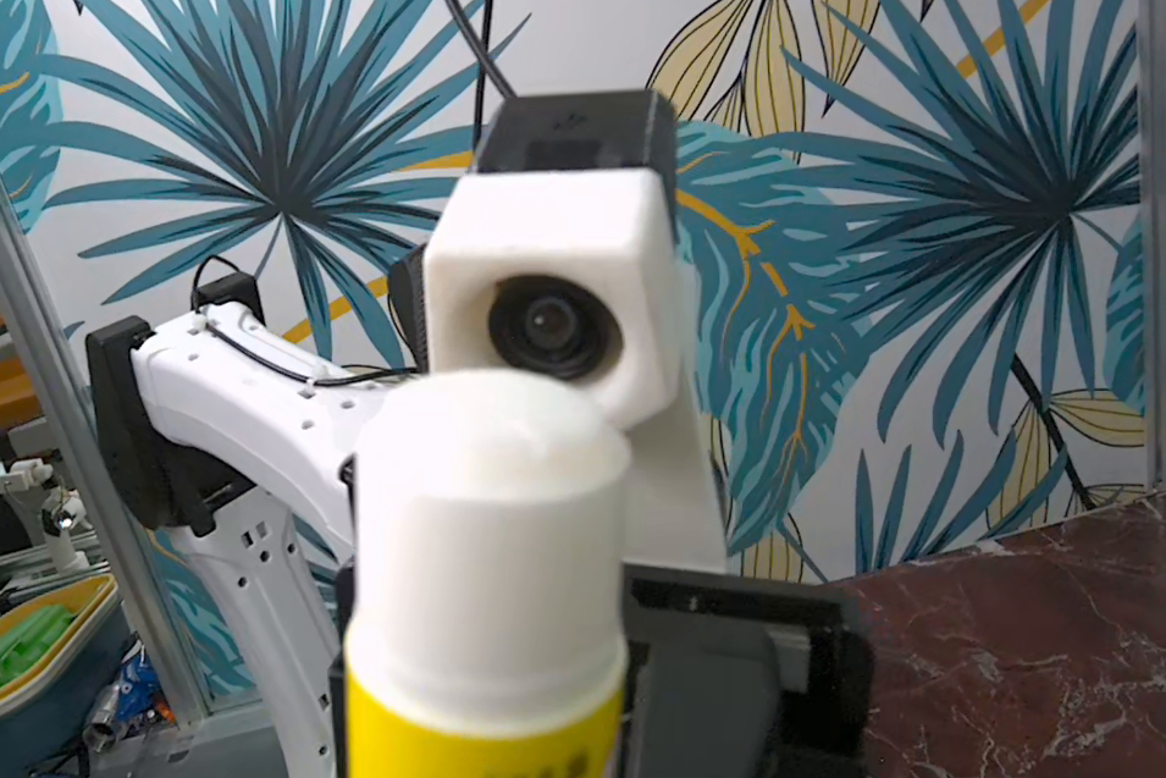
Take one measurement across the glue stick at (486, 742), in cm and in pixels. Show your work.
True size ≈ 2.4 cm
Opposite edges: (347, 740), (614, 744)
Size in the image = √((614 - 347)² + (744 - 740)²) = 267 px
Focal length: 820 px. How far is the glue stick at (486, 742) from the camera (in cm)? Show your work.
Depth = focal length · true size / size in the image = 820 · 2.4 / 267 = 7.4 cm
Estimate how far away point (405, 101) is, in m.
0.708
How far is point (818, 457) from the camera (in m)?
0.821
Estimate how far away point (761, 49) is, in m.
0.699
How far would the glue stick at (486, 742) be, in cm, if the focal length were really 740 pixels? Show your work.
Depth = focal length · true size / size in the image = 740 · 2.4 / 267 = 6.7 cm
